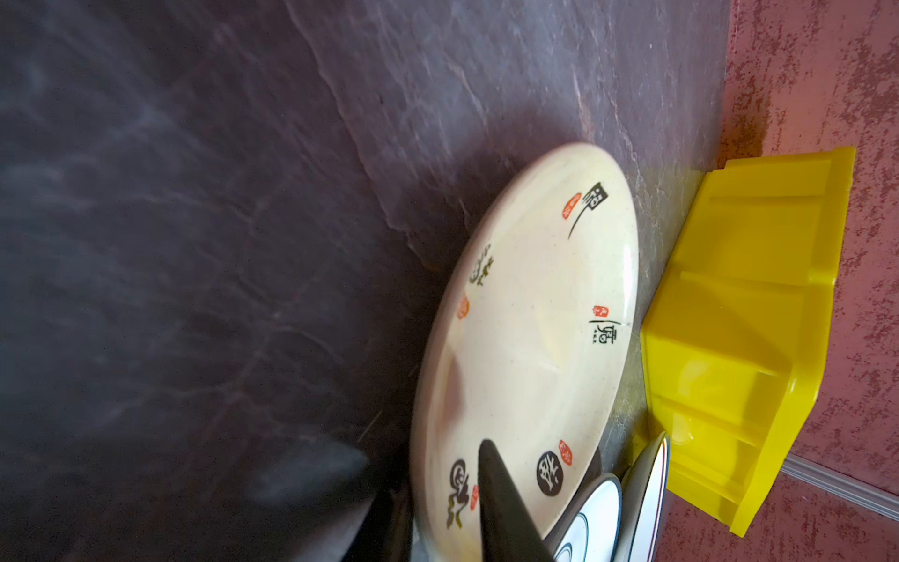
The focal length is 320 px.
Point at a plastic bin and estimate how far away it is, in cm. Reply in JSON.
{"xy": [735, 330], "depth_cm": 22.3}
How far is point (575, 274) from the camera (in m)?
0.14
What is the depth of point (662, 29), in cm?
18.6
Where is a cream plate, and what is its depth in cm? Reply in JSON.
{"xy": [526, 352], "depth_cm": 12.4}
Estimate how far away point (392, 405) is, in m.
0.09
